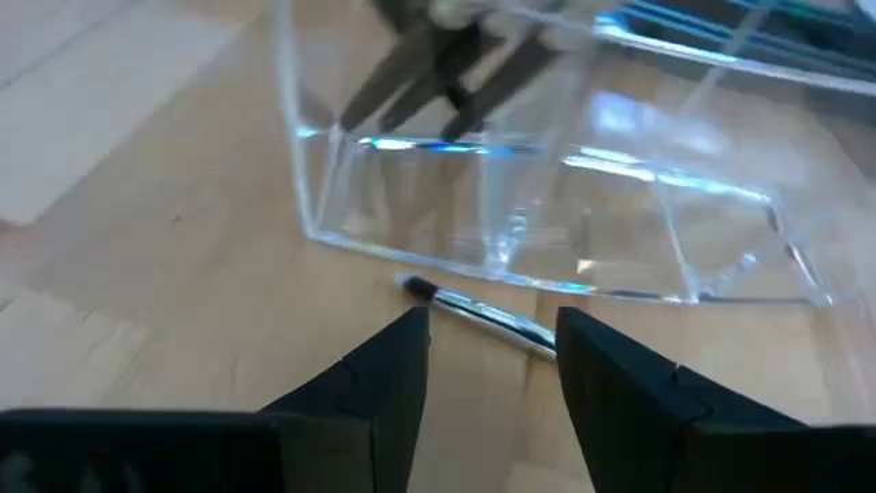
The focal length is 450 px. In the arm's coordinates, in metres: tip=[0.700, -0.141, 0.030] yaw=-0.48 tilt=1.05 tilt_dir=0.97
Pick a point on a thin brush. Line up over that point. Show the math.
Thin brush: pixel (479, 311)
Going straight down, the gripper lands at: (463, 362)
Offset right in the image ≈ 0.005 m
Offset up in the image ≈ 0.017 m
Image right, in the arm's axes = (cos(yaw), sin(yaw)) = (cos(-0.48), sin(-0.48)) = (0.887, -0.462)
Image up, in the arm's axes = (-sin(yaw), cos(yaw)) = (0.462, 0.887)
Move = offset right × image right + offset up × image up = 0.005 × (0.887, -0.462) + 0.017 × (0.462, 0.887) = (0.012, 0.013) m
Target = tip + move = (0.700, -0.141) + (0.012, 0.013) = (0.712, -0.128) m
Distance to move = √(0.012² + 0.013²) = 0.018 m
Lined up before moving (within 0.02 m)? 0.018 < 0.02, so yes
